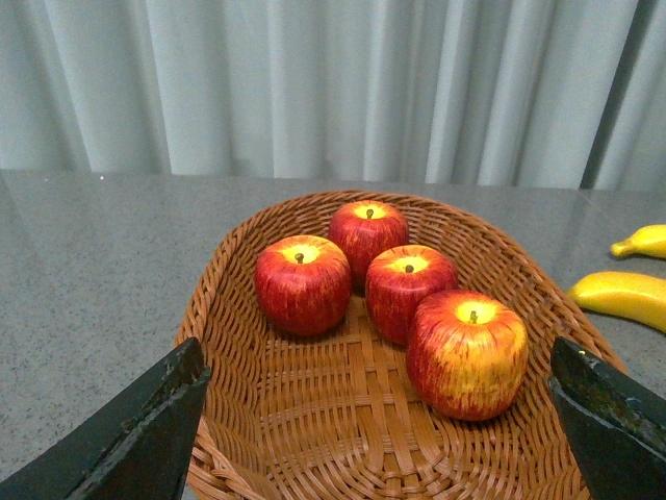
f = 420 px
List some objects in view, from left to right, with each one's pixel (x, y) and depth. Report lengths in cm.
- red apple: [303, 283], 27.5 cm
- brown wicker basket: [338, 416], 24.8 cm
- red apple: [362, 230], 32.6 cm
- red apple: [399, 278], 27.9 cm
- red apple: [466, 355], 21.3 cm
- yellow banana: [639, 297], 34.2 cm
- yellow banana: [649, 240], 43.9 cm

